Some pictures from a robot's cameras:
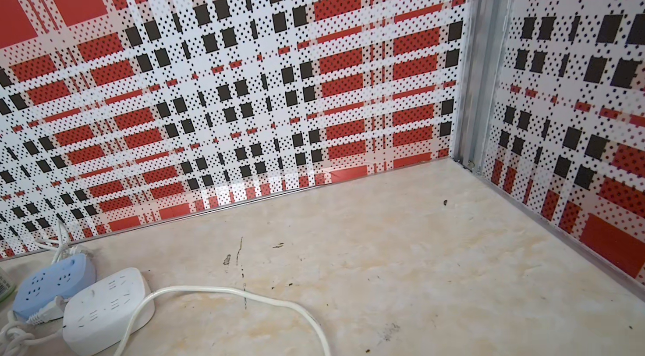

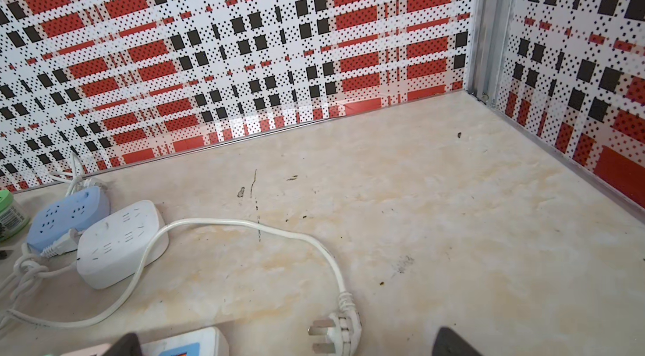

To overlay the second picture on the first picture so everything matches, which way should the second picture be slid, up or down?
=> down
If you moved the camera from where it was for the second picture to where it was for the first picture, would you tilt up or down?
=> up
